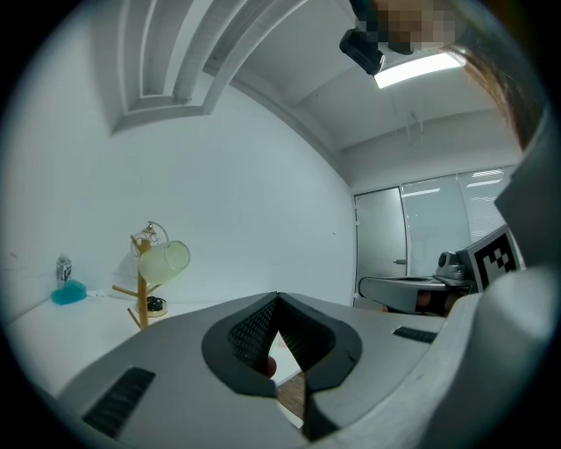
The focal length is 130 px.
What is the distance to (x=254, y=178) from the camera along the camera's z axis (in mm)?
960

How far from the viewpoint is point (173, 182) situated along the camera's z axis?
592 mm

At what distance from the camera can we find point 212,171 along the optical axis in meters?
0.747

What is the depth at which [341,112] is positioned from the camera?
1827mm

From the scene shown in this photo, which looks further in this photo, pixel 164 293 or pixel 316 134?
pixel 316 134

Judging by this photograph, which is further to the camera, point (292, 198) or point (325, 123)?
point (325, 123)

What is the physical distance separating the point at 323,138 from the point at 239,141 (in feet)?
6.876

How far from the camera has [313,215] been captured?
1.434 meters

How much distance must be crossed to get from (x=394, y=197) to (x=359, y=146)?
1.465 m

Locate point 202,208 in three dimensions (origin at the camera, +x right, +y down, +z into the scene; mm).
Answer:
(-447, -88, 693)

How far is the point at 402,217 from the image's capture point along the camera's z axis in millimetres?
1816

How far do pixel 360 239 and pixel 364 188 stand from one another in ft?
3.395

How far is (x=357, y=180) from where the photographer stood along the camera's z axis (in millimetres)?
2525

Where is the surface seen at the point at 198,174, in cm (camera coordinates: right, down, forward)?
(-48.3, -28.8, 68.8)

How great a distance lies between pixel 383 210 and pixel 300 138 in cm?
195.4

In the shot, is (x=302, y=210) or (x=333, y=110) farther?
(x=333, y=110)

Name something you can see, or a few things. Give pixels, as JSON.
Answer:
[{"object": "tree", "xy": [141, 298]}]

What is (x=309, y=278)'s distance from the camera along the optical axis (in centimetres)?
128.6
